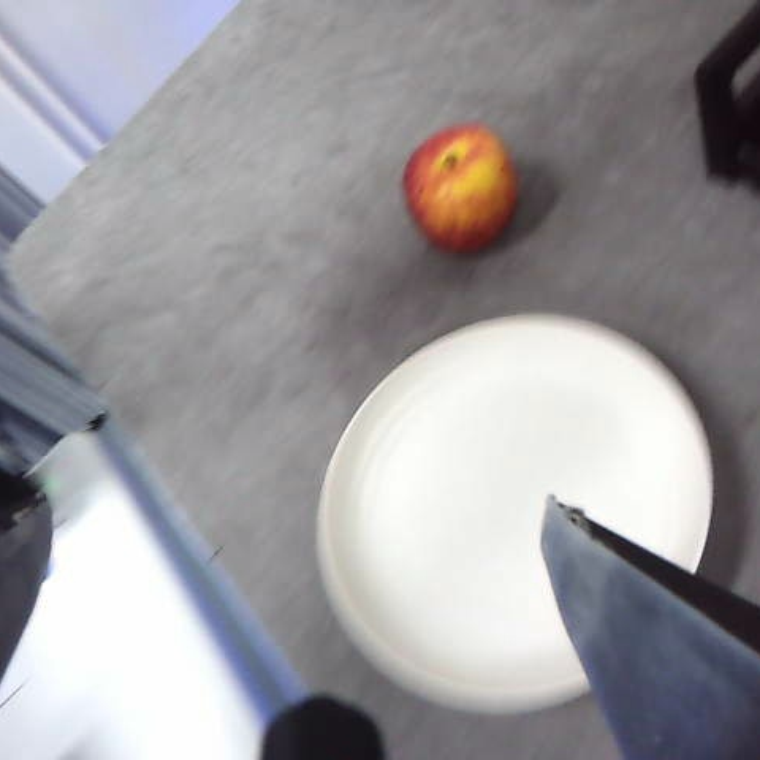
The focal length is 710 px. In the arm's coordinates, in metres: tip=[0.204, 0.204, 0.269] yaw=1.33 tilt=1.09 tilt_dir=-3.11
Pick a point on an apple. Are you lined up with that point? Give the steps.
Apple: pixel (461, 174)
Spot straight below the gripper: (576, 754)
Offset right in the image ~ 0.012 m (as if seen from straight overhead; perspective puts the point's pixel left of the landing spot)
Offset up in the image ~ 0.306 m
Image right, in the arm's axes = (cos(yaw), sin(yaw)) = (cos(1.33), sin(1.33)) = (0.238, 0.971)
Image up, in the arm's axes = (-sin(yaw), cos(yaw)) = (-0.971, 0.238)
Move = offset right * image right + offset up * image up = 0.012 * (0.238, 0.971) + 0.306 * (-0.971, 0.238) = (-0.294, 0.084) m
Target = tip + move = (0.204, 0.204) + (-0.294, 0.084) = (-0.090, 0.288) m
Length of the move = sqrt((-0.294)**2 + 0.084**2) = 0.306 m
Lined up (within 0.02 m)? 0.306 >= 0.02, so no
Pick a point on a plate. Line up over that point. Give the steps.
Plate: pixel (524, 407)
Spot straight below the gripper: (576, 754)
Offset right in the image ~ 0.012 m (as if seen from straight overhead; perspective puts the point's pixel left of the landing spot)
Offset up in the image ~ 0.175 m
Image right, in the arm's axes = (cos(yaw), sin(yaw)) = (cos(1.33), sin(1.33)) = (0.238, 0.971)
Image up, in the arm's axes = (-sin(yaw), cos(yaw)) = (-0.971, 0.238)
Move = offset right * image right + offset up * image up = 0.012 * (0.238, 0.971) + 0.175 * (-0.971, 0.238) = (-0.167, 0.053) m
Target = tip + move = (0.204, 0.204) + (-0.167, 0.053) = (0.037, 0.257) m
Length of the move = sqrt((-0.167)**2 + 0.053**2) = 0.175 m
Lined up already (within 0.02 m)? 0.175 >= 0.02, so no
